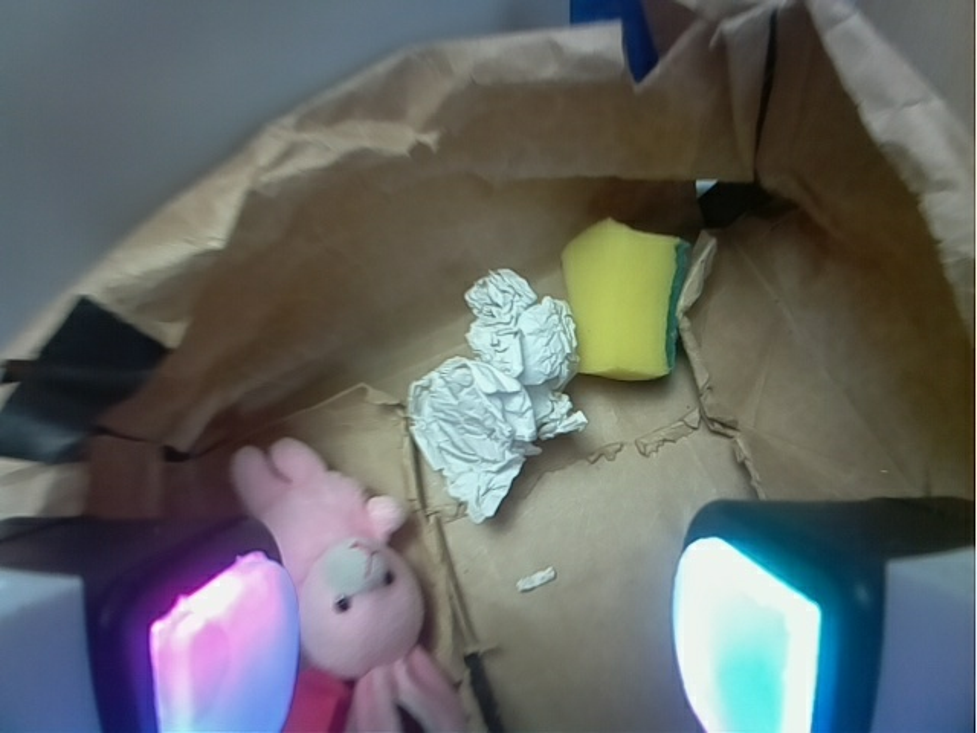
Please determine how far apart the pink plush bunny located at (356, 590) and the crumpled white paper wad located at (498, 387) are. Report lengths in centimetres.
7.0
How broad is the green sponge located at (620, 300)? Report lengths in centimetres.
3.6
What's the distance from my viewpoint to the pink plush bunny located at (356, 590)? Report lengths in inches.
5.5
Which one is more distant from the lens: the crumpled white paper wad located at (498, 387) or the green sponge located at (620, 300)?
green sponge
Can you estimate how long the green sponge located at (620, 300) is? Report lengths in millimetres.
51
